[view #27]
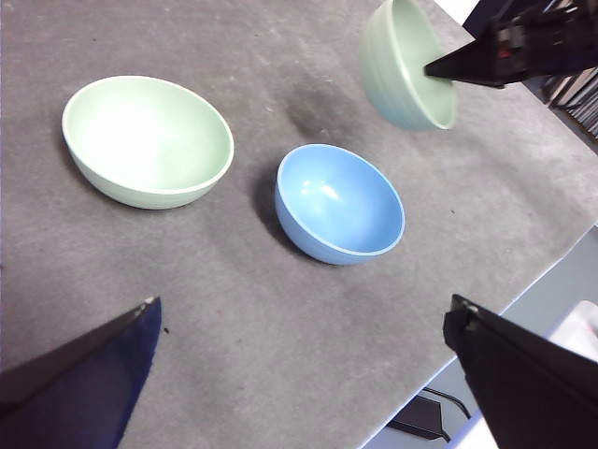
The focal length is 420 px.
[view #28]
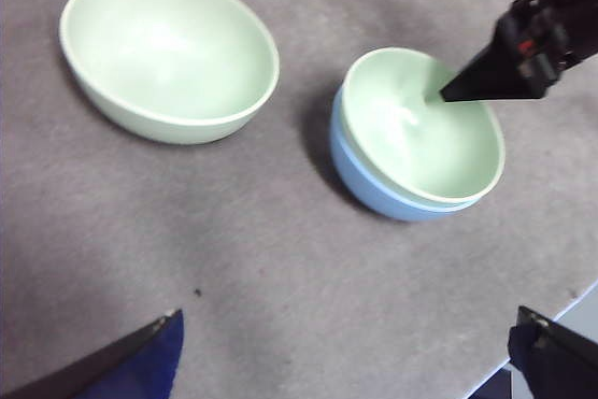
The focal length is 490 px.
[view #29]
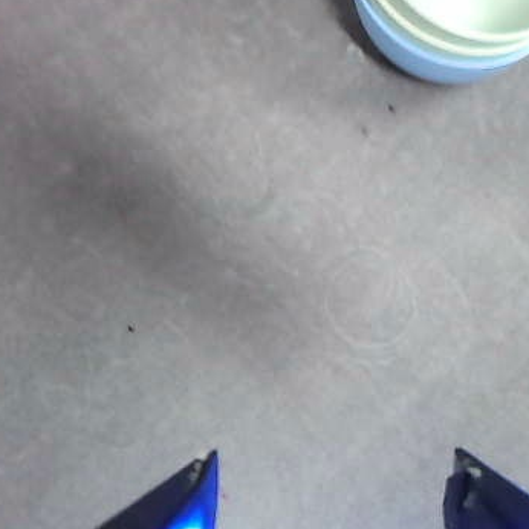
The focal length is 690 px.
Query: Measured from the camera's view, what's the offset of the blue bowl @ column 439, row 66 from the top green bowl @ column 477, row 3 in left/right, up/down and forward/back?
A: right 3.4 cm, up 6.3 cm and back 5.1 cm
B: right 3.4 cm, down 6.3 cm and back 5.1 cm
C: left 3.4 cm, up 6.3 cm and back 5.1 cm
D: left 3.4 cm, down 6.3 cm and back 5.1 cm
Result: D
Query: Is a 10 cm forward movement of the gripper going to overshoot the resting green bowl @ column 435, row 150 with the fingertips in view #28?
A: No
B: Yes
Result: A
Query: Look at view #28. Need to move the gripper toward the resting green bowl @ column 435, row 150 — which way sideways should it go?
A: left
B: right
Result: B
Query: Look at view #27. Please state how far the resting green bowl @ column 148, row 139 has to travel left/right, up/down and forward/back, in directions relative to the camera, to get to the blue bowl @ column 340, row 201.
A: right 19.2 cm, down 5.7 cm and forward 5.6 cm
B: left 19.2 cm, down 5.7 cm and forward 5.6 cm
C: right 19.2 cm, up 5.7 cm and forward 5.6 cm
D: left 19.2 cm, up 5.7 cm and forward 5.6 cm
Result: A
